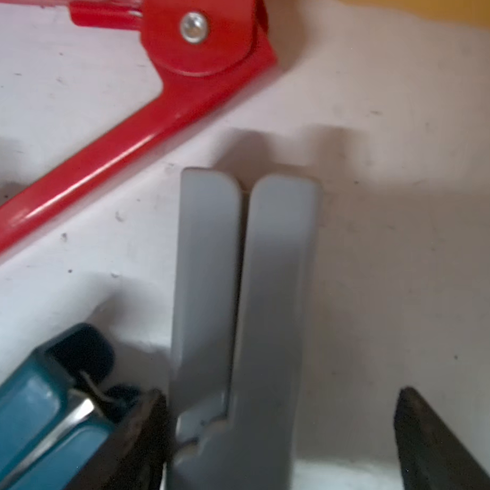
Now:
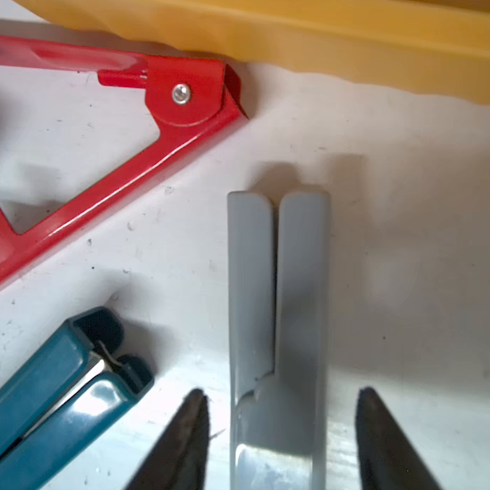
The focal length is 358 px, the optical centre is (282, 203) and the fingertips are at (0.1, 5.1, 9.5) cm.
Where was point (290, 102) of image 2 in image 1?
[338, 50]
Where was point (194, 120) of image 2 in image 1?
[212, 66]
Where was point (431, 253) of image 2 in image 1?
out of view
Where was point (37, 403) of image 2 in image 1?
[3, 458]
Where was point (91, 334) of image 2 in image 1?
[71, 365]
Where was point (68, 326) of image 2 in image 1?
[38, 356]
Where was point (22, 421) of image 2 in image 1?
out of view
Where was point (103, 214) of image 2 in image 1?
[84, 200]
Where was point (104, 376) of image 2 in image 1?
[90, 422]
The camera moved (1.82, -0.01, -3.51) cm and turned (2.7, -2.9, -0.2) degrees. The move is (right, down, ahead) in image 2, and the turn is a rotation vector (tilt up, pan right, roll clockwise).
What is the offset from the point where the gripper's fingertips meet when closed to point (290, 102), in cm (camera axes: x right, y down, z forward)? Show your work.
Same point in image 1: (338, 50)
Lens distortion: small
Corrected for the turn = (338, 50) rotated by (-2.7, 2.9, 0.2) degrees = (356, 69)
Parallax in x = 356 - 290 = 66 px
Pixels from centre = 356 - 282 = 74 px
Depth = (focal length * move right - pixels from centre * move ahead) / parallax = (358 * 1.82 - 74 * (-3.51)) / 66 = (651.56 - (-259.74)) / 66 = 911.3 / 66 = 13.8 cm
Right of the camera ~ 0.3 cm
Down from the camera ~ -3.6 cm
Offset = (right, down, depth) - fingertips = (0.3, -3.6, 13.8) - (0.1, 5.1, 9.5) = (0.2, -8.7, 4.3) cm
Is that point where the fingertips would close? no
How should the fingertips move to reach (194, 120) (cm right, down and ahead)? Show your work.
Same point in image 1: (212, 66)
Lens distortion: small
Corrected for the turn = (212, 66) rotated by (-2.7, 2.9, 0.2) degrees = (232, 86)
Parallax in x = 232 - 194 = 38 px
Pixels from centre = 232 - 282 = -50 px
Depth = (focal length * move right - pixels from centre * move ahead) / parallax = (358 * 1.82 - (-50) * (-3.51)) / 38 = (651.56 - 175.5) / 38 = 476.06 / 38 = 12.5 cm
Right of the camera ~ -3.1 cm
Down from the camera ~ -2.7 cm
Offset = (right, down, depth) - fingertips = (-3.1, -2.7, 12.5) - (0.1, 5.1, 9.5) = (-3.2, -7.8, 3.0) cm
Is that point where the fingertips would close? no
